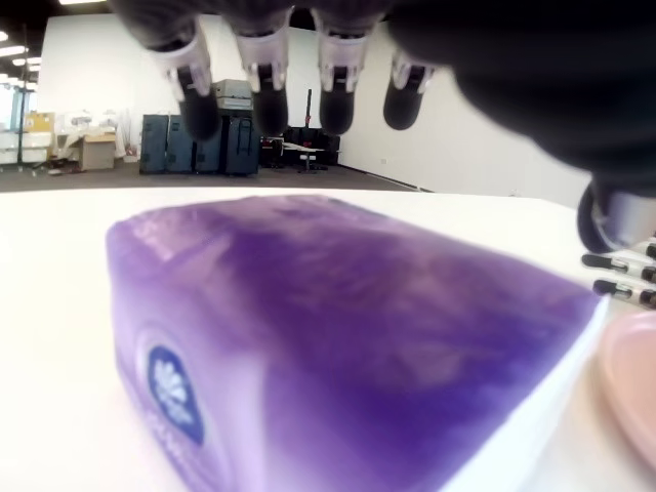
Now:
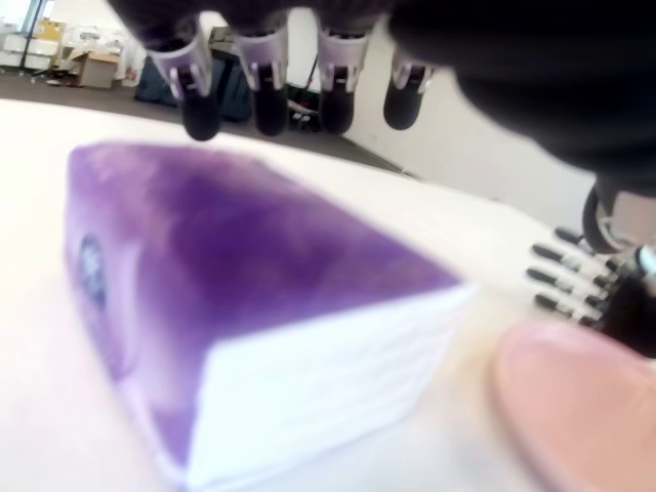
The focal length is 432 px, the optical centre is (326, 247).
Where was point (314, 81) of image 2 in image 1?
[312, 117]
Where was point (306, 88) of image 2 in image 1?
[307, 126]
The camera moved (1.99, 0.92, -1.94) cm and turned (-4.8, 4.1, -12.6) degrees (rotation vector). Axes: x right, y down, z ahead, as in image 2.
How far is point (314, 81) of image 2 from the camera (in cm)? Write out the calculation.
In image 1: (312, 117)
Lens distortion: too large to triangulate
Depth by eye ~ 591.9 cm
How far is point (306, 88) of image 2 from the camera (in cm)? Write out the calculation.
In image 1: (307, 126)
Lens distortion: too large to triangulate
Depth by eye ~ 590.4 cm
